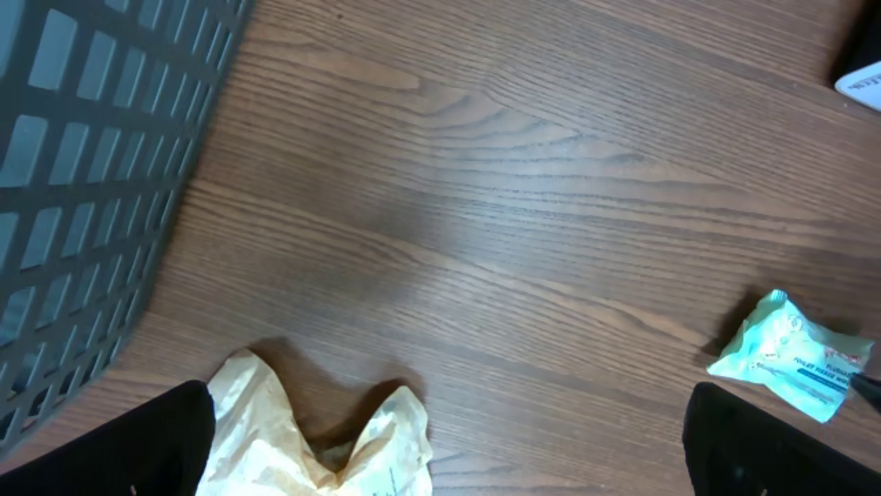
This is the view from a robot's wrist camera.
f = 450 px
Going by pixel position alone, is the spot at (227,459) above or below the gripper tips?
below
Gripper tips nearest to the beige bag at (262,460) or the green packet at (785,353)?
beige bag
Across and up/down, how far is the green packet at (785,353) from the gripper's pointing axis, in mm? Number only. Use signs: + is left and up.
(-281, -165)
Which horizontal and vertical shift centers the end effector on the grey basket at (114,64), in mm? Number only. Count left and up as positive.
(136, 60)
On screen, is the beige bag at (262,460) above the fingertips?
no
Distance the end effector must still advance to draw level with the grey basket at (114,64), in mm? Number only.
127
